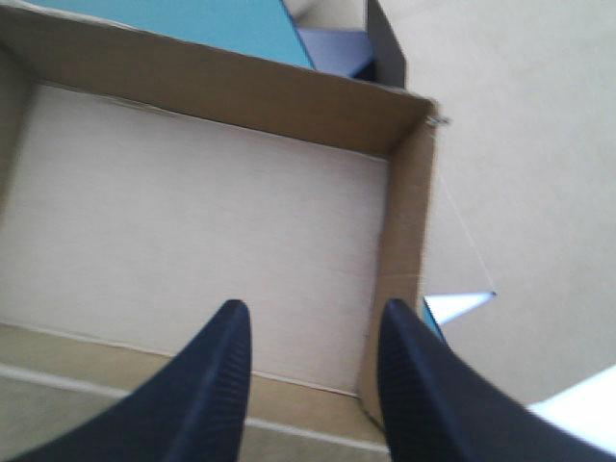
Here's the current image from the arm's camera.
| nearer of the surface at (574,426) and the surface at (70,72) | the surface at (70,72) |
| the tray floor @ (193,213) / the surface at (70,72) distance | 13.3 cm |
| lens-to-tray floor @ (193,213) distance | 36.2 cm |
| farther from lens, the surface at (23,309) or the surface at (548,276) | the surface at (548,276) |
